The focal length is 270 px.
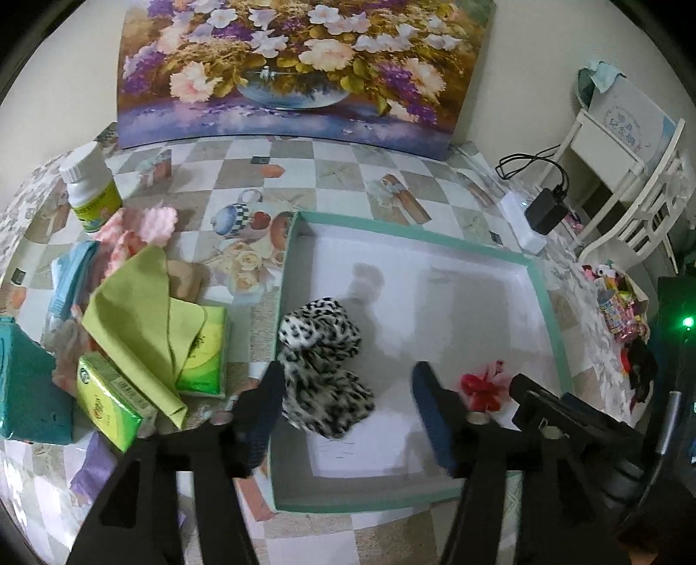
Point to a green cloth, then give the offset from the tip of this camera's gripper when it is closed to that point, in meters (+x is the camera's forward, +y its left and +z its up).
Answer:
[135,313], offset (0.018, 0.152, 0.024)

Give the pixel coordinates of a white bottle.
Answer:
[89, 191]

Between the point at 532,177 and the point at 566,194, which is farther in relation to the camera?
the point at 532,177

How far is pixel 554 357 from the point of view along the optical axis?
9.15 inches

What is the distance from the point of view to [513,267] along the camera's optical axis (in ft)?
0.960

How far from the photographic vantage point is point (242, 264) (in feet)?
0.739

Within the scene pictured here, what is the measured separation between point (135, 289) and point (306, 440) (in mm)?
168

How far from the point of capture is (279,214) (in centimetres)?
26.3

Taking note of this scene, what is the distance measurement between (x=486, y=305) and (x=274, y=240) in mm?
229

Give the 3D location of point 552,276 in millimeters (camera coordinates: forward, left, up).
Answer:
(337, -333, 35)

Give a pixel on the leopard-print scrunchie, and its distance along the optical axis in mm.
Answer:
(324, 374), 161 mm

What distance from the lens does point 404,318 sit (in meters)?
0.229

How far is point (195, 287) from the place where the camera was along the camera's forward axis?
0.198 meters

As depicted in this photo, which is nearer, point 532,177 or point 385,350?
point 385,350

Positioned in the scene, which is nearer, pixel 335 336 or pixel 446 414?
pixel 446 414

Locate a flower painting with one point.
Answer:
[296, 65]

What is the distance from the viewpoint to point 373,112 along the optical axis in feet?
1.144

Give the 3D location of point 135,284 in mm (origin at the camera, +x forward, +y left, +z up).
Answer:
(156, 161, 11)

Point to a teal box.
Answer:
(26, 391)

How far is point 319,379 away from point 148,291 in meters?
0.143

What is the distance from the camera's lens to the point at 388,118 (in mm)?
358

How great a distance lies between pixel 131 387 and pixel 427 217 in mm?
345
